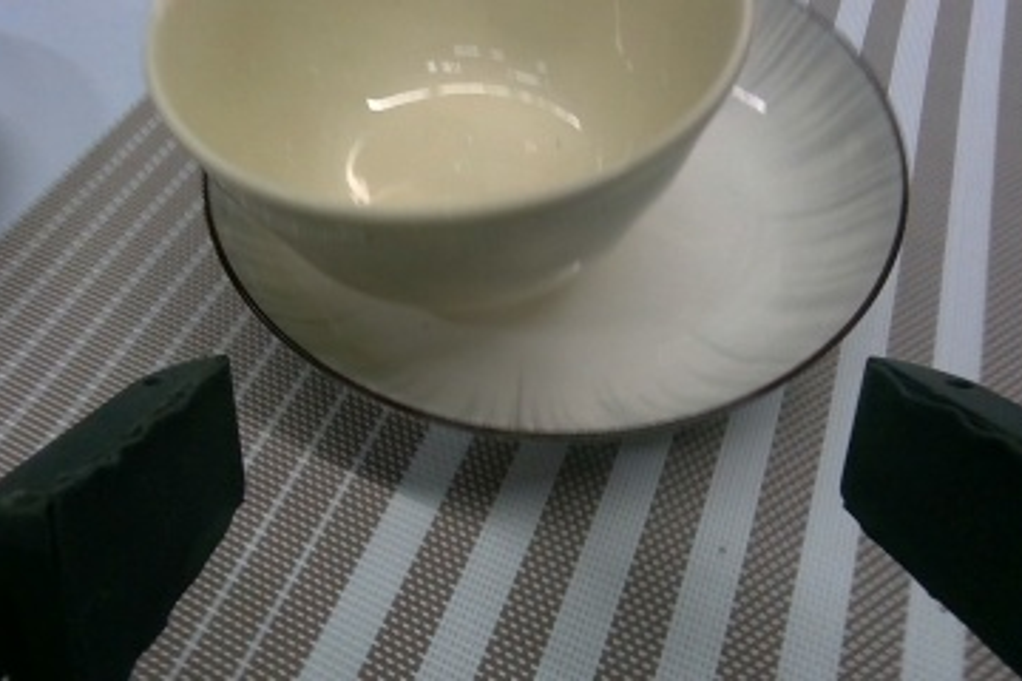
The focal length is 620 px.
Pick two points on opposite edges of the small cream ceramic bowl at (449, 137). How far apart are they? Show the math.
Actual size ≈ 8.4 cm
Opposite edges: (194, 154), (685, 154)
Size in pixels = 685 - 194 = 491 px
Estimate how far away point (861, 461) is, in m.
0.080
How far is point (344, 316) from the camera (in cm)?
15.7
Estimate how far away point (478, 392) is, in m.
0.144
